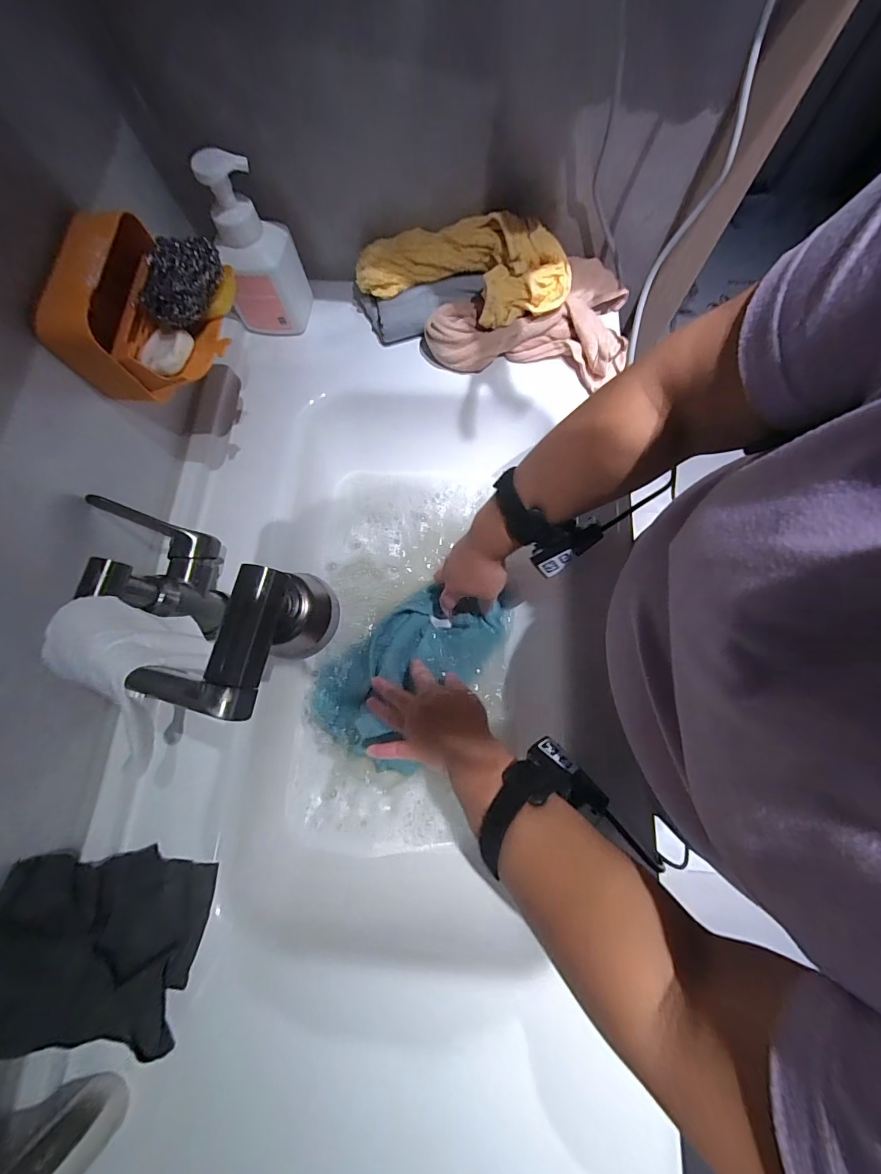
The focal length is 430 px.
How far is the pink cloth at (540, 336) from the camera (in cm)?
53.1
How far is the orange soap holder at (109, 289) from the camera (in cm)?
36.2
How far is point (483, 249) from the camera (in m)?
0.463
